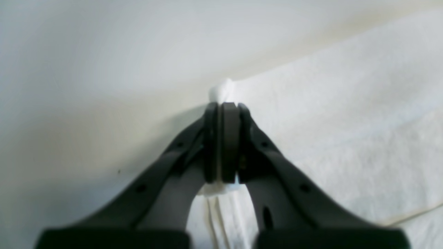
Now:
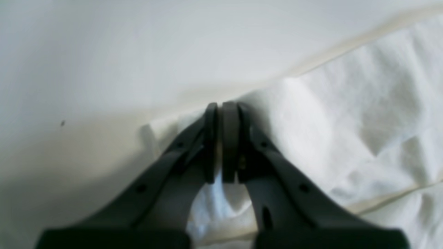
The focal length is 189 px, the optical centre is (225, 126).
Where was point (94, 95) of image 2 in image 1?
[139, 153]
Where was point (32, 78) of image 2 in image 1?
[99, 141]
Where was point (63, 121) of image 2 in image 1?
[119, 170]
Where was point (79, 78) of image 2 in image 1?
[128, 141]
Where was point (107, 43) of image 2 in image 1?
[146, 116]
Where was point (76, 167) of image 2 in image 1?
hidden
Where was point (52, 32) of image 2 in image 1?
[111, 110]
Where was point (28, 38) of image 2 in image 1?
[96, 114]
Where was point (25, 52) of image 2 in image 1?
[94, 123]
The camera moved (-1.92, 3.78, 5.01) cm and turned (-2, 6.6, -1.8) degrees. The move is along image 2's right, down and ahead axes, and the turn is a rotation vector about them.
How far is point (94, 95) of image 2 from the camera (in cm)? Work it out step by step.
Match in image 1: (139, 153)
Lens distortion: small
Corrected for the turn = (139, 153) rotated by (2, -6.6, 1.8) degrees = (111, 145)
Disparity in y = 145 - 95 = 50 px
Pixels from centre = 145 - 126 = 19 px
Depth = (focal length · move down - pixels from centre · move ahead) / disparity = (189 · 3.78 - 19 · 5.01) / 50 = (714.42 - 95.19) / 50 = 619.23 / 50 = 12.4 cm
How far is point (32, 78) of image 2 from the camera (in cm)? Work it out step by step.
Match in image 1: (99, 141)
Lens distortion: small
Corrected for the turn = (99, 141) rotated by (2, -6.6, 1.8) degrees = (65, 131)
Disparity in y = 131 - 78 = 53 px
Pixels from centre = 131 - 126 = 5 px
Depth = (focal length · move down - pixels from centre · move ahead) / disparity = (189 · 3.78 - 5 · 5.01) / 53 = (714.42 - 25.05) / 53 = 689.37 / 53 = 13.0 cm
